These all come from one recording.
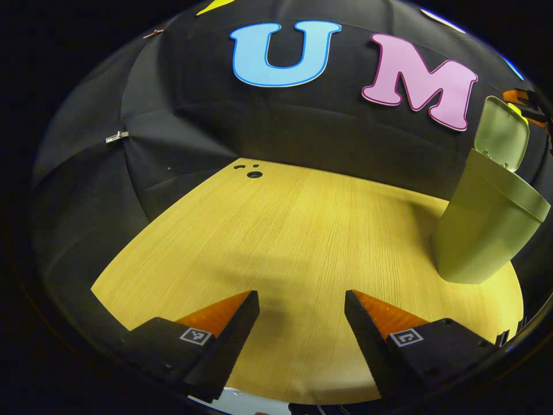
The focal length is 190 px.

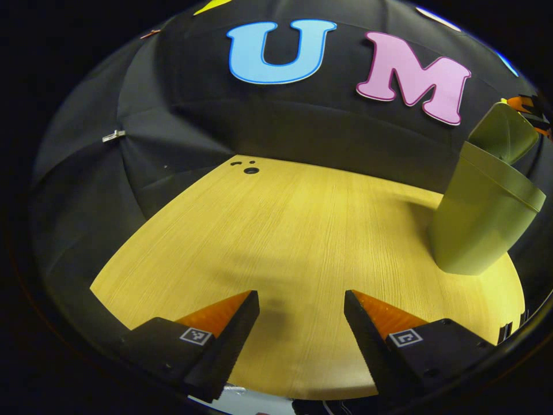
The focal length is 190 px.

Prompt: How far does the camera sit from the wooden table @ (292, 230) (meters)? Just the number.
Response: 0.410

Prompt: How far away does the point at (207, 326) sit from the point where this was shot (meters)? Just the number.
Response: 0.086

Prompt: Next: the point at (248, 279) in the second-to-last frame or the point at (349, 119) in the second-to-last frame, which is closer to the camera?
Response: point at (248, 279) in the second-to-last frame

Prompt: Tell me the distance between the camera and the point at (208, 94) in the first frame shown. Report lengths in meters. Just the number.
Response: 0.535

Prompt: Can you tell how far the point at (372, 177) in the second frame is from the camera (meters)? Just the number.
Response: 0.637

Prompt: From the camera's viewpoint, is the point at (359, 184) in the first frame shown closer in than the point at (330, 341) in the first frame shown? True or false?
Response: false

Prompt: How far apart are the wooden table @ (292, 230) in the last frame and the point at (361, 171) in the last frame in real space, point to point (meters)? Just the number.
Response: 0.409

